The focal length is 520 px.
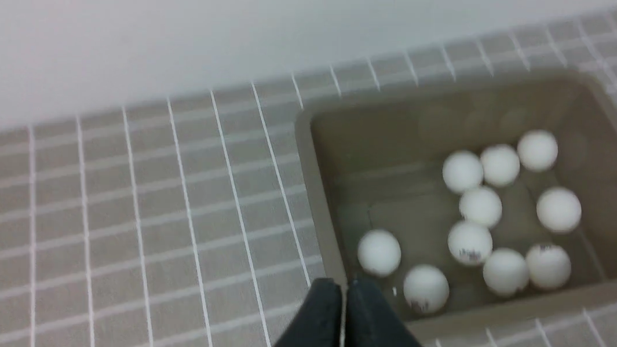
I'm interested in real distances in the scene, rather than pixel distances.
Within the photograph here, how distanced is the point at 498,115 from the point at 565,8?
0.262m

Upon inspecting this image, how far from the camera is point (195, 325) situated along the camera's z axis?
1.535 ft

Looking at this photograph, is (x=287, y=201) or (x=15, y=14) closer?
(x=15, y=14)

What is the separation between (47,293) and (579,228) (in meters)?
0.521

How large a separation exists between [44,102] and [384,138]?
0.347 meters

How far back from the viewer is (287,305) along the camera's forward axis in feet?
1.580

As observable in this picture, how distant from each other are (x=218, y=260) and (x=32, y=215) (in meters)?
0.190

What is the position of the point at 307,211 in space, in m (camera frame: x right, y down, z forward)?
(-0.001, 0.040, 0.543)

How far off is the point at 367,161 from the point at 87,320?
29.7 cm

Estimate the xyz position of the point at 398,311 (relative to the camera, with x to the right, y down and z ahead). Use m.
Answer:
(0.084, 0.129, 0.481)

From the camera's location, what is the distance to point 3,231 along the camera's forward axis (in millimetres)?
517

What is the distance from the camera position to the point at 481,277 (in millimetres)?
505

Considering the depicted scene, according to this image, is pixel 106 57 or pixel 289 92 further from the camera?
pixel 289 92

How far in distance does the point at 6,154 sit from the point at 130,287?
0.215 metres

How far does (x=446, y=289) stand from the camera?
1.576ft

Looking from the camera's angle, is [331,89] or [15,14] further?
[331,89]

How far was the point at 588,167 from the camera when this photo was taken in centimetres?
50.1

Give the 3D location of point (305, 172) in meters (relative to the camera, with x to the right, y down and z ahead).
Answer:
(-0.002, -0.001, 0.459)

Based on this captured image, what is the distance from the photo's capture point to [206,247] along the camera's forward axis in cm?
51.4

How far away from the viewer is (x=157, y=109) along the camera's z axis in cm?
61.4

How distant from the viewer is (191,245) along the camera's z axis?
51.4 cm
